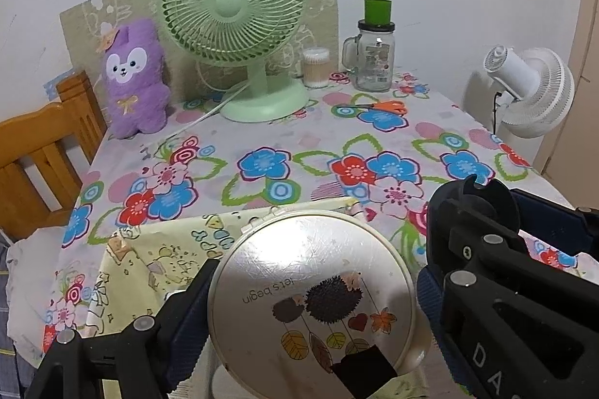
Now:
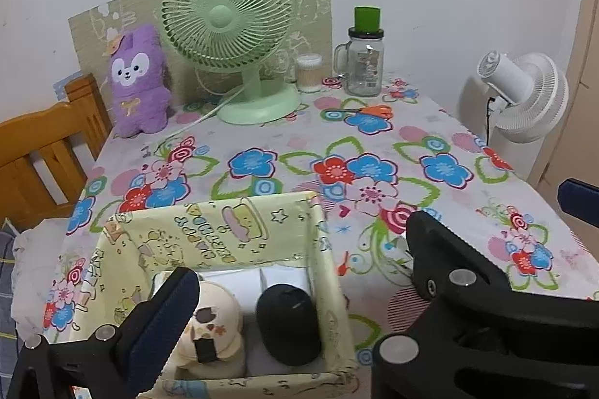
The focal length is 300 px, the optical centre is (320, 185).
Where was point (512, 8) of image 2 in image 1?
[515, 2]
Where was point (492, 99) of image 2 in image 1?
[499, 94]
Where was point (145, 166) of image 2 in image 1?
[146, 169]
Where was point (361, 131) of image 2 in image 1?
[376, 128]
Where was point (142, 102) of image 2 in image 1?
[139, 100]
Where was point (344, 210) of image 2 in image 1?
[371, 213]
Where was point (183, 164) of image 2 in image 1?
[188, 166]
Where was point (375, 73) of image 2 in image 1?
[386, 68]
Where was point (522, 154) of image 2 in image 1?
[525, 149]
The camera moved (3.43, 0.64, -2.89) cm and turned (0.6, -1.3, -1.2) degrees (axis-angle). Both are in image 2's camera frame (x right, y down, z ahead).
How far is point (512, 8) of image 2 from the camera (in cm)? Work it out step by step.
Same point in image 1: (515, 2)
Lens distortion: too large to triangulate
Depth by eye ~ 68.1 cm
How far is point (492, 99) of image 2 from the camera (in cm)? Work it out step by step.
Same point in image 1: (499, 94)
Lens distortion: too large to triangulate
Depth by eye ~ 70.9 cm
